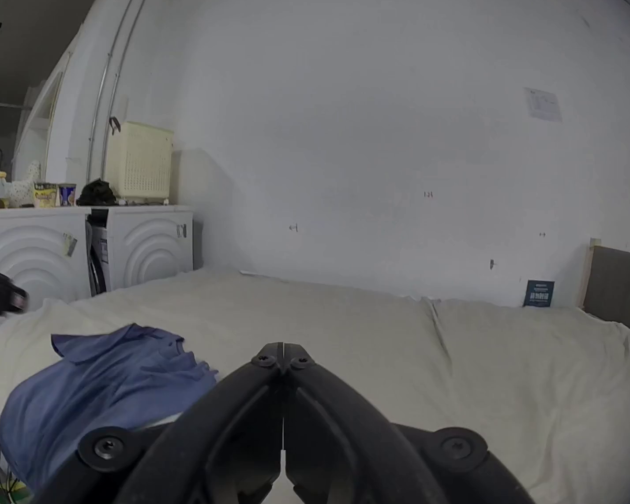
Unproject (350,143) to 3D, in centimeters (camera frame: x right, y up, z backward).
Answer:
(18.1, 50.8, -111.6)

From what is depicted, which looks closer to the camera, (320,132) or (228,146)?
(320,132)

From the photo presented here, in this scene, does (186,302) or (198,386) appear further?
(186,302)

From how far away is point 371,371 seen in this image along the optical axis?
51.3cm

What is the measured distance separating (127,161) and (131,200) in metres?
0.227

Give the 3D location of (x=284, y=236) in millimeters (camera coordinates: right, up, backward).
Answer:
(-155, 82, -1286)

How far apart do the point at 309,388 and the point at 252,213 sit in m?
1.328

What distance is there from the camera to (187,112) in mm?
1411

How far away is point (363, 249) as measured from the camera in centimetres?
116.4

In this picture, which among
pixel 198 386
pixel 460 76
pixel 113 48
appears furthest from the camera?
pixel 113 48

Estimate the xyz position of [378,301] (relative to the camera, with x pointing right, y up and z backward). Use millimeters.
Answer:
(252, -195, -960)

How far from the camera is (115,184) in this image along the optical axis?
104.2 centimetres

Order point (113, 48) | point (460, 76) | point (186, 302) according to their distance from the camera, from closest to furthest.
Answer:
point (186, 302)
point (460, 76)
point (113, 48)

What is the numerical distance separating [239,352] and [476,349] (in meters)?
0.620

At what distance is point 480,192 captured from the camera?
0.955 meters

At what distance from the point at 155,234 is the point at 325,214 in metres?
0.850

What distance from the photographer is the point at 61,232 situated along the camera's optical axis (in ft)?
1.939

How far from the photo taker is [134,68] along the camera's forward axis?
132.1 cm

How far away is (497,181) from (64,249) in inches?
71.11

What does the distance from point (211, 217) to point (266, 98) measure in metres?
0.786

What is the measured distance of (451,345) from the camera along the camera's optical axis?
0.608 metres

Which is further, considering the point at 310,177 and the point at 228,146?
the point at 228,146

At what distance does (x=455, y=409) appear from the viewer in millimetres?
369
